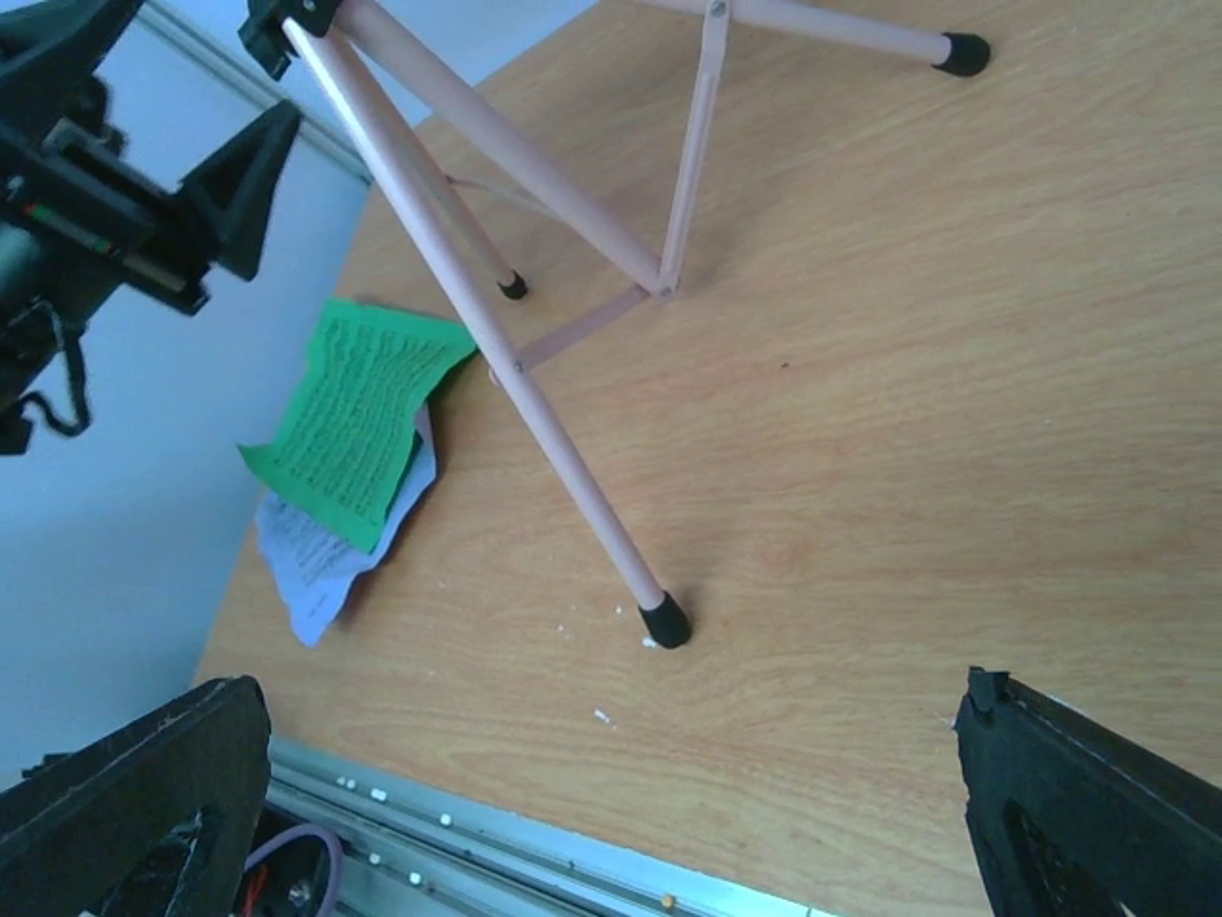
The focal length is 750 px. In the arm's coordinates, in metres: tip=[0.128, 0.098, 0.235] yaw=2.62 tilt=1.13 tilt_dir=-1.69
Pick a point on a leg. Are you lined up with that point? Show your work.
Leg: at (367, 109)
Going straight down, the gripper lands at: (1055, 827)
Gap right in the image: about -0.125 m
Gap up in the image: about 0.241 m
Image right, in the arm's axes = (cos(yaw), sin(yaw)) = (cos(2.62), sin(2.62)) = (-0.867, 0.498)
Image up, in the arm's axes = (-sin(yaw), cos(yaw)) = (-0.498, -0.867)
Move = gap right * image right + gap up * image up = -0.125 * (-0.867, 0.498) + 0.241 * (-0.498, -0.867) = (-0.012, -0.271) m
Target = tip + move = (0.128, 0.098) + (-0.012, -0.271) = (0.116, -0.173) m
Length of the move = sqrt((-0.012)^2 + (-0.271)^2) = 0.271 m
Lined up (within 0.02 m)? 0.271 >= 0.02, so no
